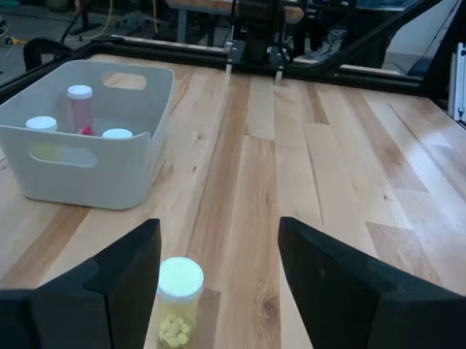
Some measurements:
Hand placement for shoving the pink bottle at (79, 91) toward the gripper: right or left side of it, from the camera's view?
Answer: left
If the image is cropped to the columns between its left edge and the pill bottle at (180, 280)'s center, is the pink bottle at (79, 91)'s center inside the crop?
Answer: yes
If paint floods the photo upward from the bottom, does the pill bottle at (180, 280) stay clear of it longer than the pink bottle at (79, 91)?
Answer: no
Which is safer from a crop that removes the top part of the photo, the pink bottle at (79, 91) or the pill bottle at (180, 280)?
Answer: the pill bottle
